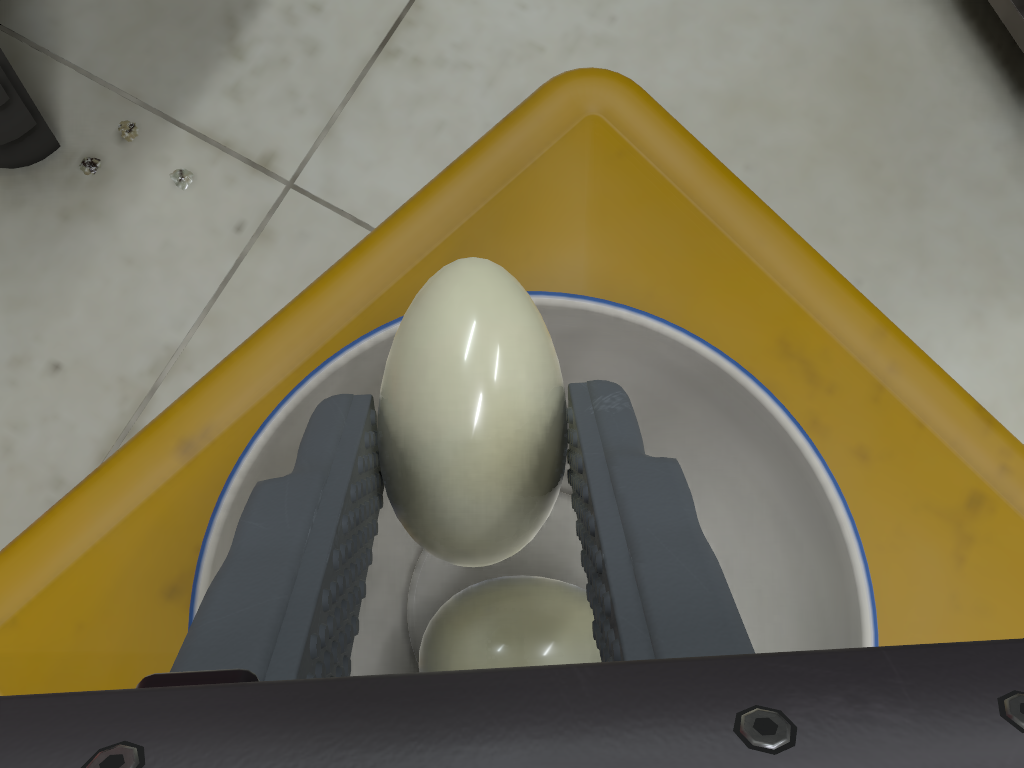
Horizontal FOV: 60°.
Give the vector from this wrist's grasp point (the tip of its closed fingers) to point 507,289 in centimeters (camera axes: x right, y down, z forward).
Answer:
(0.6, -2.6, -1.3)

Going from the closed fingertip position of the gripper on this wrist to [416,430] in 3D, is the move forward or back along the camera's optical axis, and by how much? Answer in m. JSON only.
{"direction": "back", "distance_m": 0.018}

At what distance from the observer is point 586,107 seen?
0.954 ft

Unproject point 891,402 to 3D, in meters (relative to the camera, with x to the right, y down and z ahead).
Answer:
(0.116, 0.006, 0.270)

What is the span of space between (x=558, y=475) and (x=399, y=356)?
35 mm

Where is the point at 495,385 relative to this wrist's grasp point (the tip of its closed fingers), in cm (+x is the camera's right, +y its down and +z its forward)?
(0.4, -0.9, -2.1)

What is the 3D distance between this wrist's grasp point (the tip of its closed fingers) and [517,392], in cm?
2.2

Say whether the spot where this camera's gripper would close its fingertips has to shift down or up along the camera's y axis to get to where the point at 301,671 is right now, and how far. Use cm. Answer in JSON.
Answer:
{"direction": "down", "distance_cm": 2.2}

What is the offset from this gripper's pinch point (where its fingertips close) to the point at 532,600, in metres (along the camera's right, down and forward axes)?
(0.012, 0.044, 0.054)

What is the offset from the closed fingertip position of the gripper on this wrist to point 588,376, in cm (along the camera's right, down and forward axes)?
(2.7, -1.1, 6.8)

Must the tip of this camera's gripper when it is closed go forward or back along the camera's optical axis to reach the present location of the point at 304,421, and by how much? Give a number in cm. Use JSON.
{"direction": "forward", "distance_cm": 4.5}

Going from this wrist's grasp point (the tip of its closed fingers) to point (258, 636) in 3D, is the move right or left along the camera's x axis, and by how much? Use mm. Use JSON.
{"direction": "left", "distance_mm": 21}

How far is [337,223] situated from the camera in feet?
1.849

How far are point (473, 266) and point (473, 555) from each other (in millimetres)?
50

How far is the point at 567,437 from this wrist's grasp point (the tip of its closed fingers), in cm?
1.8

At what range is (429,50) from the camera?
58.9 cm

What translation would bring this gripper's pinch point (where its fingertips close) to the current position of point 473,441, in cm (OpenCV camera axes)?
(0.1, 0.0, -2.1)

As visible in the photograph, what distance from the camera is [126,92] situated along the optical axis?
22.95 inches

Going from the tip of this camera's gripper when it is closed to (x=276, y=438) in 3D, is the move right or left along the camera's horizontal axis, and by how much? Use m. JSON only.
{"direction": "left", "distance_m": 0.047}

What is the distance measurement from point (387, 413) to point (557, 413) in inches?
1.15
